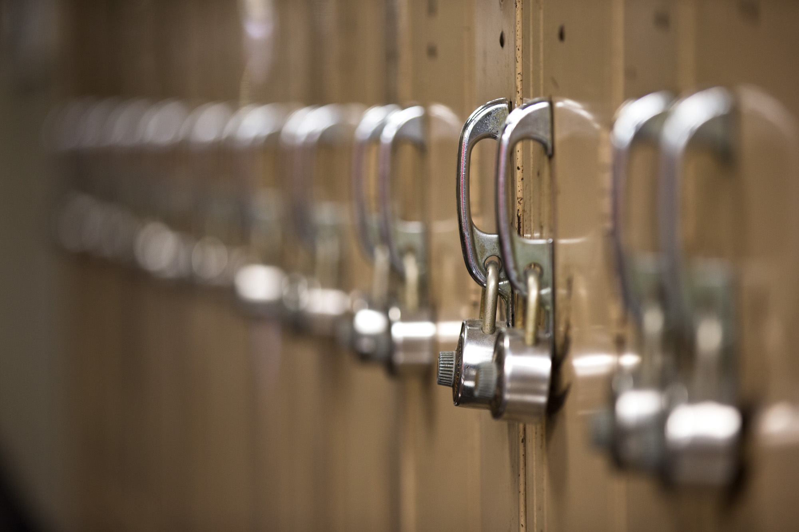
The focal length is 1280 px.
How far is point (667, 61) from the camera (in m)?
0.611
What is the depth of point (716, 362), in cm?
57.4
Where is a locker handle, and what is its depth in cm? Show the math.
Location: (621, 143)
Edges: (628, 311), (639, 98)
Apparent span = √((639 − 628)² + (311 − 98)²) = 213 px
Actual span ≈ 10.3 cm
Distance = focal length × actual span / apparent span = 1280 × 10.3 / 213 = 61.9 cm
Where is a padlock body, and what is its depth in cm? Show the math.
Location: (521, 377)
Edges: (521, 329), (521, 421)
Apparent span = 421 − 329 = 92 px
Actual span ≈ 4.7 cm
Distance = focal length × actual span / apparent span = 1280 × 4.7 / 92 = 65.4 cm
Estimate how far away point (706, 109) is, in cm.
57.3
